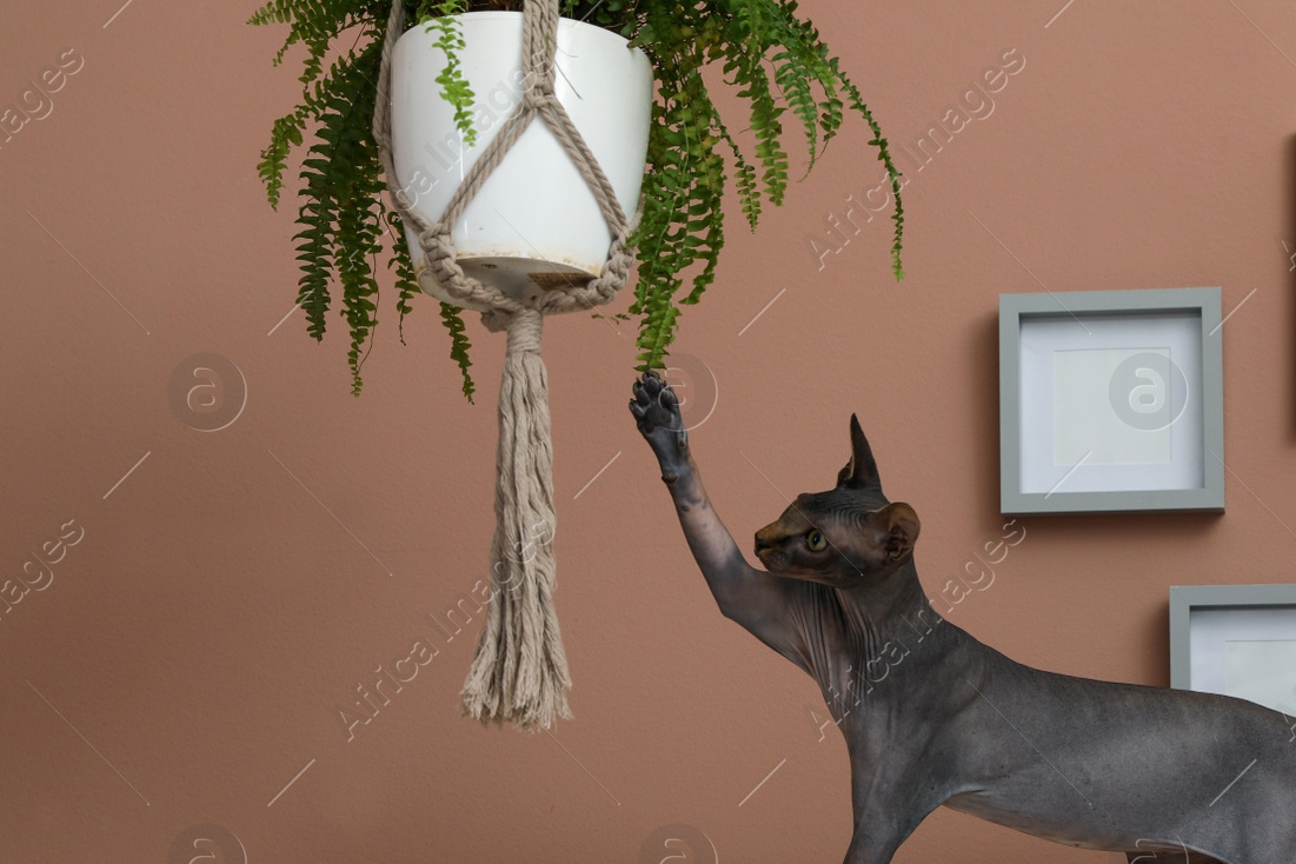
What's the camera's distance to the white ceramic planter at (x=537, y=168)?
A) 1.74 meters
B) 3.29 meters
C) 6.23 meters
A) 1.74 meters
How far would I have to move to get from pixel (x=1057, y=576) to the hairless grey cat at (x=1054, y=733) in a straight line?
A) 0.56 meters
B) 0.37 meters
B) 0.37 meters
What is the distance between the camera and pixel (x=982, y=374)?
A) 1.09 meters
B) 4.60 meters
C) 2.23 meters
C) 2.23 meters
How far into the scene is the hairless grey cat at (x=1054, y=733), counting from the camera?
A) 0.89 meters
B) 1.85 meters
C) 1.29 meters
D) 0.62 meters
B) 1.85 meters
Estimate the distance from the camera to the macrame fringe tassel at (x=523, y=549).
A) 1.76 meters
B) 1.23 meters
A) 1.76 meters
